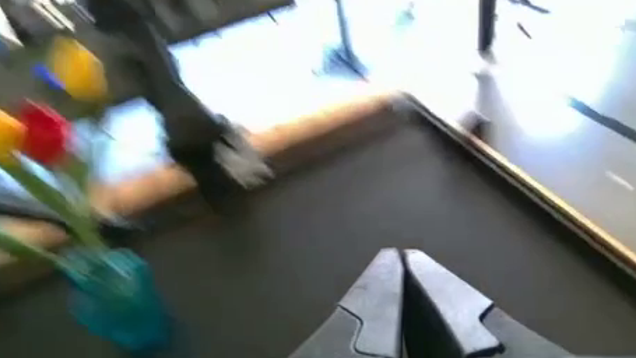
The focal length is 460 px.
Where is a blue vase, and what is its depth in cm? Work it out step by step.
Position in the image: (115, 299)
Edge pixels: (115, 249), (118, 344)
Apparent span = √((118 − 115)² + (344 − 249)²) = 95 px
Actual span ≈ 11.1 cm
Distance = focal length × actual span ÷ apparent span = 460 × 11.1 ÷ 95 = 53.7 cm
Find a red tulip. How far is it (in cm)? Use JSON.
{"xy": [46, 139], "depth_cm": 32.6}
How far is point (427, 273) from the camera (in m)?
0.09
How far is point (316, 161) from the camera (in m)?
0.76
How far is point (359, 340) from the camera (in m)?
0.06
